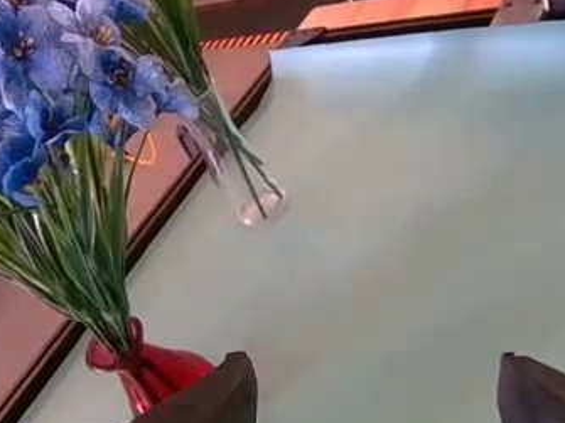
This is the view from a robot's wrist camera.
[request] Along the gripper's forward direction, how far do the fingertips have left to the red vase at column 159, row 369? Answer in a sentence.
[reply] The forward distance from the fingertips along the tool axis to the red vase at column 159, row 369 is 9.3 inches.
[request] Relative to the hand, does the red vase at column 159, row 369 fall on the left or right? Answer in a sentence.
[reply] With respect to the fingers, the red vase at column 159, row 369 is located on the left.
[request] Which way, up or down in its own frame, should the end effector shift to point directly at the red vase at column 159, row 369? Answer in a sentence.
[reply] In gripper coordinates, the vertical direction toward the red vase at column 159, row 369 is down.
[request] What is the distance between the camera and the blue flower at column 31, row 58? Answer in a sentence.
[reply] Seen from the camera, the blue flower at column 31, row 58 lies at a depth of 7.7 inches.
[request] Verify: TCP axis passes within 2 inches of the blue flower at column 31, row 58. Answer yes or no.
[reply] No
